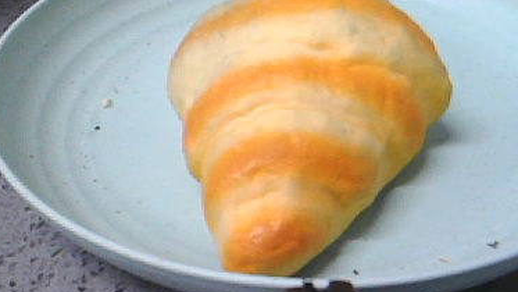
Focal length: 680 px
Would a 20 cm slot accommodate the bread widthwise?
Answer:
yes
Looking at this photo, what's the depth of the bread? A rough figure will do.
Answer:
17 cm
